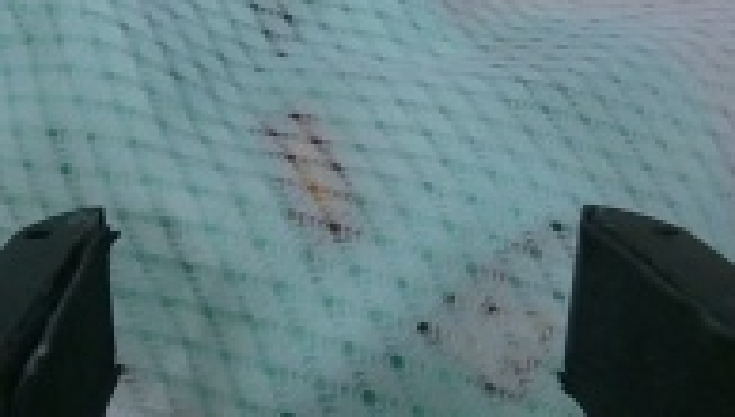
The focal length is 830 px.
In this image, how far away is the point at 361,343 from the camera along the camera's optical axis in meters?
0.152

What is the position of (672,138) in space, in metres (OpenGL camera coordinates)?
(0.067, 0.016, -0.190)

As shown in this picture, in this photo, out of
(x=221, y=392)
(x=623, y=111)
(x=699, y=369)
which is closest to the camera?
(x=699, y=369)

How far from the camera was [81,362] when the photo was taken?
0.084m

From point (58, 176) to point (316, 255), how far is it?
53mm

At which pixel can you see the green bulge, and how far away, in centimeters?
(236, 108), 17.5 centimeters

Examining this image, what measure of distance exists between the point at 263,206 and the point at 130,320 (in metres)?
0.034

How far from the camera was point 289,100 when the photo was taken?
0.178 metres

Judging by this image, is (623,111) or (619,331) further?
(623,111)

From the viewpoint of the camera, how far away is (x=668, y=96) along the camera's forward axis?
0.642 feet

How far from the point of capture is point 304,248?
6.28 inches

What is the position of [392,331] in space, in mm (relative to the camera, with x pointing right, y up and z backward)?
(4, -23, -155)

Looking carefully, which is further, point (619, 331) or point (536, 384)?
point (536, 384)

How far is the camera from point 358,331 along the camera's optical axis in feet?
0.502

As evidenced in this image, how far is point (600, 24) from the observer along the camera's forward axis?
21.0 cm

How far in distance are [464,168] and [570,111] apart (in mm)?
31

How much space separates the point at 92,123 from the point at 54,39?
22 millimetres

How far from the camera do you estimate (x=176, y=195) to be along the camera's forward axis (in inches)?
6.21
